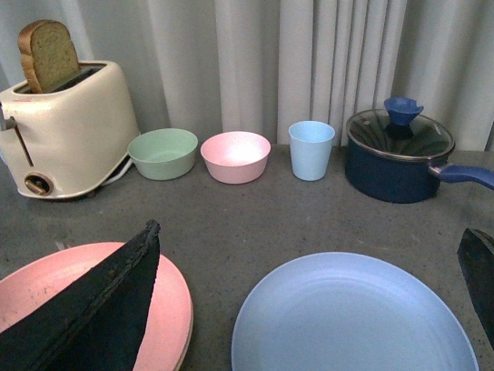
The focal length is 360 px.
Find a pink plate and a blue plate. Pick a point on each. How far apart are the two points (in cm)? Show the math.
Pink plate: pixel (172, 307), depth ~ 36.8 cm
Blue plate: pixel (350, 317), depth ~ 37.9 cm
Offset across the image ~ 18.4 cm
Depth offset = 37.9 - 36.8 = 1.1 cm
Distance = sqrt(offset across the image**2 + depth offset**2) = sqrt(18.4**2 + 1.1**2) = 18.4 cm
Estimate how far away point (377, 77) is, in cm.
63.7
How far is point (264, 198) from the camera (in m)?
0.56
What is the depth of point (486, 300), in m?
0.09
